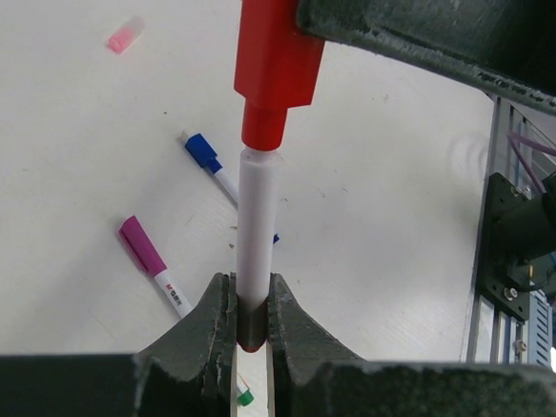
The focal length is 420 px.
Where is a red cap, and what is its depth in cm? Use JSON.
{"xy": [278, 52], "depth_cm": 7.0}
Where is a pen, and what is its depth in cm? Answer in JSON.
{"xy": [133, 238], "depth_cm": 26.3}
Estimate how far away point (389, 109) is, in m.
0.485
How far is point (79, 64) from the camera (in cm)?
30.9
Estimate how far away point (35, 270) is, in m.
0.236
